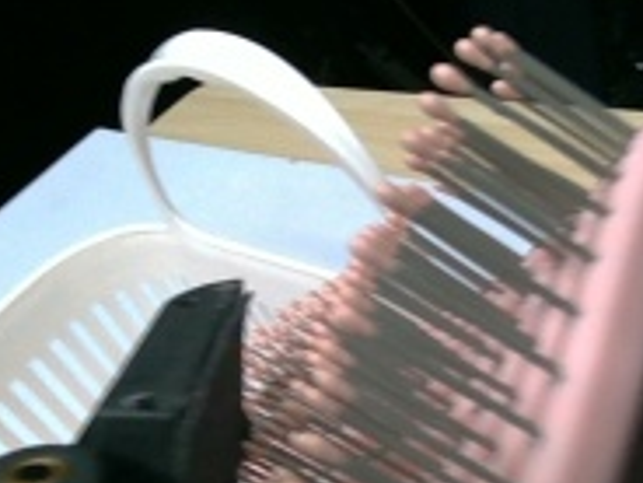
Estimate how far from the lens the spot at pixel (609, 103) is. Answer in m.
Estimated at 1.361 m.

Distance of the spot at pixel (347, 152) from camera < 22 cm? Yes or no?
yes

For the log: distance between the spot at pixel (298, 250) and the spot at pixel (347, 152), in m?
Around 0.225 m, point to point.

